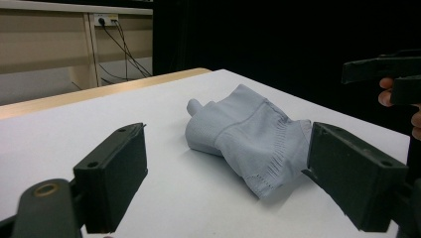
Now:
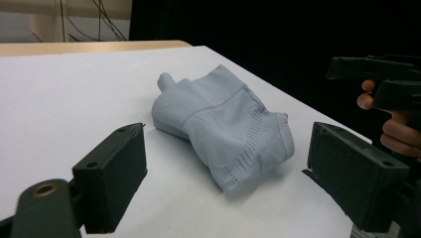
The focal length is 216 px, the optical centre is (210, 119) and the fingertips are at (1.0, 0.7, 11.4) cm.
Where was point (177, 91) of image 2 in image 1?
[205, 113]
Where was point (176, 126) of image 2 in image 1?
[208, 144]
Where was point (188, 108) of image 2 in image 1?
[216, 127]
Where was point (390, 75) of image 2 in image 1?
[407, 70]
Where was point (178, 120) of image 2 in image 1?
[209, 138]
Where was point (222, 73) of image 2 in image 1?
[244, 92]
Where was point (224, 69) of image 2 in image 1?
[245, 88]
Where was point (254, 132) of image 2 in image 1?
[280, 140]
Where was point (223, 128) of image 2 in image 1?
[251, 140]
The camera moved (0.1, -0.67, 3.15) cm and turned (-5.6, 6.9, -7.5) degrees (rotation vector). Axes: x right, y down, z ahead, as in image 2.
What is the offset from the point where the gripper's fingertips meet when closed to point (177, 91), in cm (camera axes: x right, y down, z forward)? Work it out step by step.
Same point in image 1: (205, 113)
Lens distortion: small
Corrected for the turn = (205, 113) rotated by (5.6, -6.9, 7.5) degrees = (181, 89)
Disparity in x = 181 − 177 = 4 px, too small to triangulate
Depth by eye ≈ 27.8 cm
Right of the camera = (x − centre x) × depth ÷ focal length = (177 − 210) × 27.8 ÷ 216 = -4.2 cm
Down from the camera = (y − centre y) × depth ÷ focal length = (91 − 119) × 27.8 ÷ 216 = -3.6 cm
Offset = (right, down, depth) − fingertips = (-4.2, -3.6, 27.8) − (1.0, 0.7, 11.4) = (-5.2, -4.3, 16.4) cm
Would closing now pinch that exact spot? no
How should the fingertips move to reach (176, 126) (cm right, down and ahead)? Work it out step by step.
Same point in image 1: (208, 144)
Lens distortion: small
Corrected for the turn = (208, 144) rotated by (5.6, -6.9, 7.5) degrees = (180, 121)
Disparity in y = 121 − 126 = -5 px, too small to triangulate
Depth by eye ≈ 26.1 cm
Right of the camera = (x − centre x) × depth ÷ focal length = (176 − 210) × 26.1 ÷ 216 = -4.1 cm
Down from the camera = (y − centre y) × depth ÷ focal length = (126 − 119) × 26.1 ÷ 216 = 0.8 cm
Offset = (right, down, depth) − fingertips = (-4.1, 0.8, 26.1) − (1.0, 0.7, 11.4) = (-5.1, 0.1, 14.7) cm
Would closing now pinch that exact spot? no
